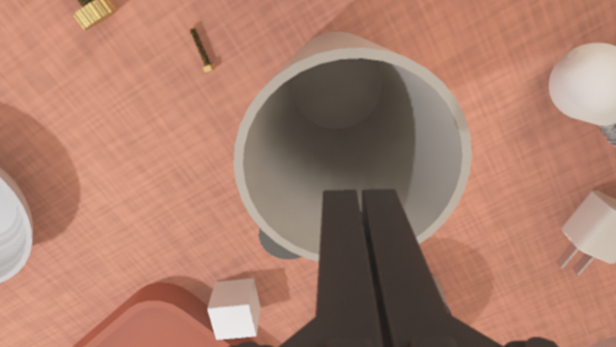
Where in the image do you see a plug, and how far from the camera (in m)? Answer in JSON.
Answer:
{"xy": [601, 231], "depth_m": 0.256}

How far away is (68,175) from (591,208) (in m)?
0.309

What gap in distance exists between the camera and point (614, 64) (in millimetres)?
208

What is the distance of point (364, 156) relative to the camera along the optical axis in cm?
22.2

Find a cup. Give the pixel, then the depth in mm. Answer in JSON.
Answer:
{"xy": [349, 140], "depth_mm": 240}

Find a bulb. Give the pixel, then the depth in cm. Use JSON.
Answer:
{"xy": [598, 90], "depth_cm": 21.0}

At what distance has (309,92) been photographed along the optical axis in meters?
0.245

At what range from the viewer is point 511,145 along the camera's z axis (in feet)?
0.858

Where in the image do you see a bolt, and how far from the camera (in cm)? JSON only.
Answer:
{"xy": [202, 51], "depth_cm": 23.6}

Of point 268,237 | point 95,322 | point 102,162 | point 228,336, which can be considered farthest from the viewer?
point 95,322

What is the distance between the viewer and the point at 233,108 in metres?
0.254

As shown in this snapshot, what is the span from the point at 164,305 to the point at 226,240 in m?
0.057

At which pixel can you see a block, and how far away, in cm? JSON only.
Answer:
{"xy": [235, 309], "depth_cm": 28.2}

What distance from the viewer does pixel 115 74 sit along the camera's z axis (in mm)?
246

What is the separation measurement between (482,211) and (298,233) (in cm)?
15.8

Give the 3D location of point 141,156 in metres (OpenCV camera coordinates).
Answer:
(-0.097, -0.010, 0.267)

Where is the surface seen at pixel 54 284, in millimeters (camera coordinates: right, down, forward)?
(-170, 74, 308)

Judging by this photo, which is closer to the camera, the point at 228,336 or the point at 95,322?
the point at 228,336

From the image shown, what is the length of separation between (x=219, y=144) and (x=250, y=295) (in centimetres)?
9.8

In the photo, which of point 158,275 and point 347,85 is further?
point 158,275

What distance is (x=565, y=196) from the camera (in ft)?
0.904

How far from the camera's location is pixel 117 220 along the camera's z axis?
0.286 meters
